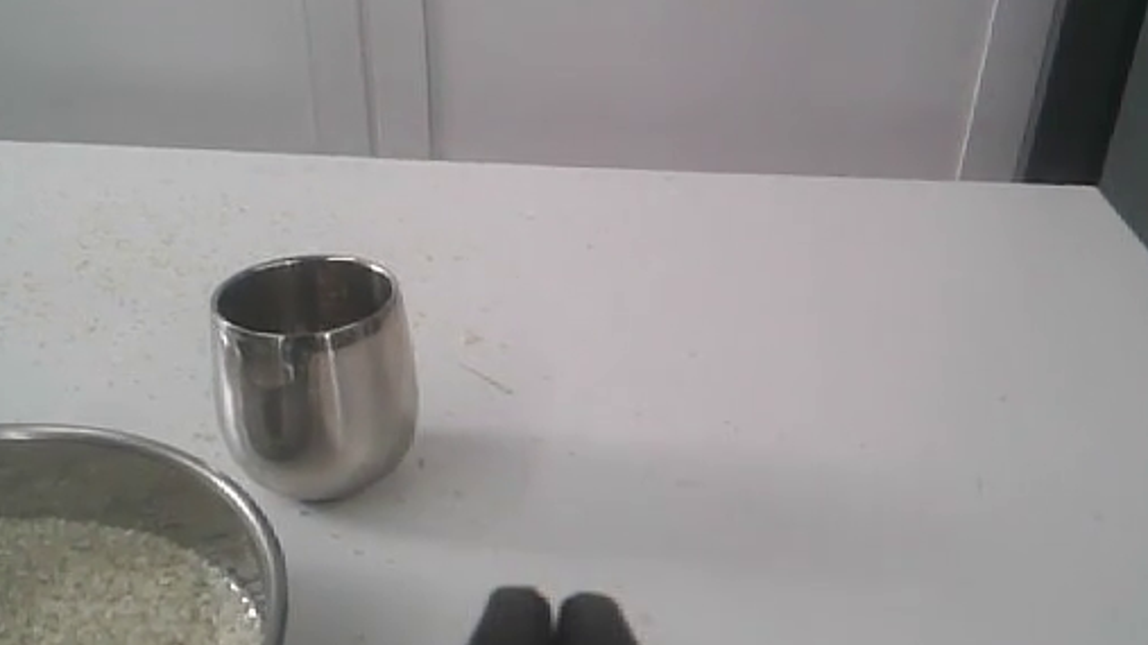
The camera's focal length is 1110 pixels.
<question>To grasp the cup, what opening width is needed? I need it in cm. Return JSON.</question>
<answer>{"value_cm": 7.1}</answer>
<question>depth of the cup
I need it in cm. Return JSON.</question>
<answer>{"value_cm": 38.4}</answer>
